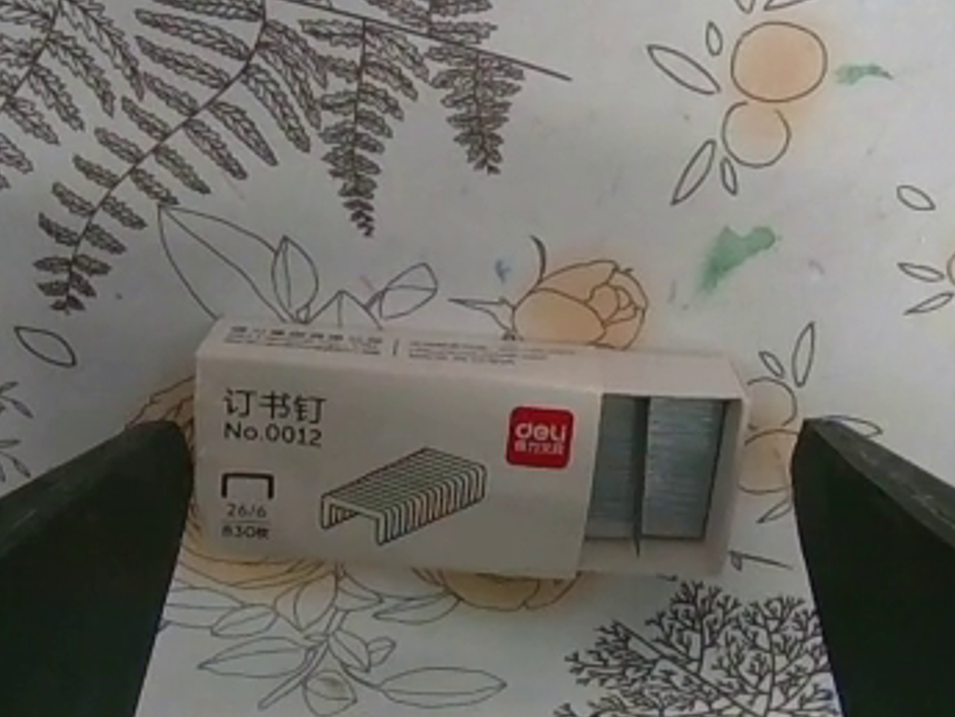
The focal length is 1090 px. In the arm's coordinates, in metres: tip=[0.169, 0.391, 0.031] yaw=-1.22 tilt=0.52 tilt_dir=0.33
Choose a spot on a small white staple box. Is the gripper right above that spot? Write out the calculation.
Small white staple box: at (402, 449)
Spot straight below the gripper: (489, 450)
Gap right in the image: about -0.012 m
Gap up in the image: about 0.001 m
Image right, in the arm's axes = (cos(yaw), sin(yaw)) = (cos(-1.22), sin(-1.22)) = (0.344, -0.939)
Image up, in the arm's axes = (-sin(yaw), cos(yaw)) = (0.939, 0.344)
Move = gap right * image right + gap up * image up = -0.012 * (0.344, -0.939) + 0.001 * (0.939, 0.344) = (-0.003, 0.012) m
Target = tip + move = (0.169, 0.391) + (-0.003, 0.012) = (0.166, 0.403) m
Distance to move = sqrt((-0.003)^2 + 0.012^2) = 0.012 m
Lined up (within 0.02 m)? 0.012 < 0.02, so yes
